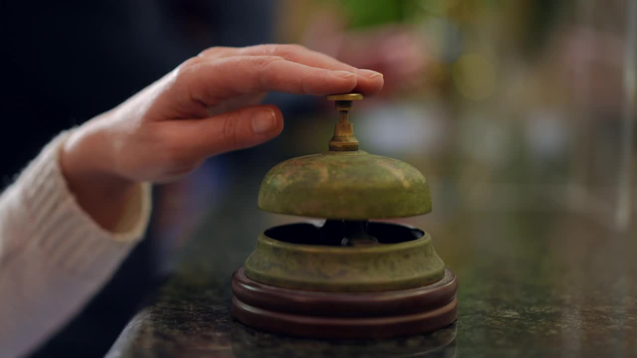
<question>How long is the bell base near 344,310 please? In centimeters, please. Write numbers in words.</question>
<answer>ten centimetres</answer>
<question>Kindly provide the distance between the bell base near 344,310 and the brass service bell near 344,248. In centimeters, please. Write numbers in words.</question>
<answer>three centimetres</answer>
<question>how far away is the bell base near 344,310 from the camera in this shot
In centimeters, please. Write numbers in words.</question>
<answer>forty-two centimetres</answer>
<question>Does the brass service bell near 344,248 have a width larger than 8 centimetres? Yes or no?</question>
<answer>yes</answer>
